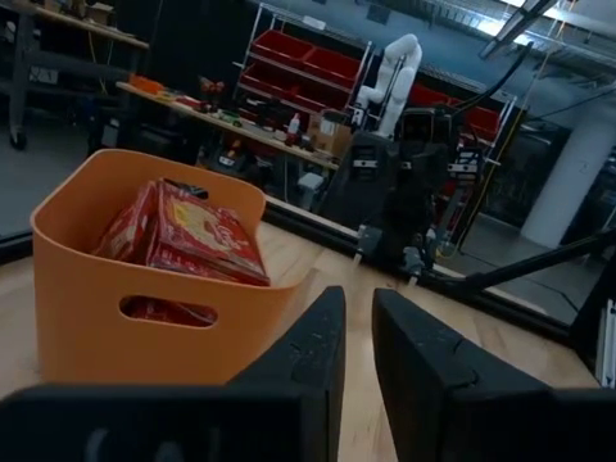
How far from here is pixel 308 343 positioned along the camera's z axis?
0.072 m

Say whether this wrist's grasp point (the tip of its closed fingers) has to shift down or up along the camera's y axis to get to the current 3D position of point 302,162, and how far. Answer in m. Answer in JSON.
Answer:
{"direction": "up", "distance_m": 0.497}

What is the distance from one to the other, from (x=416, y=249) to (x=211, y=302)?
556 millimetres

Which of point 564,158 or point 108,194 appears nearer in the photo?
point 108,194

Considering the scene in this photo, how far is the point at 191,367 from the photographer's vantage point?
11.54 inches

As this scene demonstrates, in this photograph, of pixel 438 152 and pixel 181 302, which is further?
pixel 438 152

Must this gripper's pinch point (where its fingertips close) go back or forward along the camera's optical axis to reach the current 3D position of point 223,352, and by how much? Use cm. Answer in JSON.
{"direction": "forward", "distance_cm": 18.4}

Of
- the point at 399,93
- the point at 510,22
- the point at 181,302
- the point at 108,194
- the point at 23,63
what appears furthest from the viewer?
the point at 510,22

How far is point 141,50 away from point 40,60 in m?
0.866

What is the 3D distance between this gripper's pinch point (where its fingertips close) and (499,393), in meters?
0.056

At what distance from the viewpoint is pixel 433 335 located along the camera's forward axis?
0.074 meters

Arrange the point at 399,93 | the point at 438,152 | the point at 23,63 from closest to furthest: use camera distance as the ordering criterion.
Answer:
1. the point at 438,152
2. the point at 399,93
3. the point at 23,63

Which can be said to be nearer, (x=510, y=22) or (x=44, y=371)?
(x=44, y=371)

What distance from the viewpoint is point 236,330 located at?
28.6 centimetres

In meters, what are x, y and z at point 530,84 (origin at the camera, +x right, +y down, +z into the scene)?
(2.473, -1.631, 4.493)

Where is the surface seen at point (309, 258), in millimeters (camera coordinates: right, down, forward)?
(4, 46, 694)

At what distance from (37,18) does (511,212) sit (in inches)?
185.81

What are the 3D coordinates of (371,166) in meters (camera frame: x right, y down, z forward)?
(0.094, -0.095, 0.611)

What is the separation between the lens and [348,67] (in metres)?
3.600

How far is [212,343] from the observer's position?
0.939ft

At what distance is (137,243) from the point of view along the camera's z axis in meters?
0.329

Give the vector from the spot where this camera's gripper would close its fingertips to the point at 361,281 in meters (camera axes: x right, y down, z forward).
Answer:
(0.072, 0.062, 0.564)

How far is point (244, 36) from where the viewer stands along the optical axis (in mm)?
3631

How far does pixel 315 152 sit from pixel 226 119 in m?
0.653

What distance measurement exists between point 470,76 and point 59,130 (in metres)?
4.159

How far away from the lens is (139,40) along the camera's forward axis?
11.810ft

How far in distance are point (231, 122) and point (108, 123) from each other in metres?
0.796
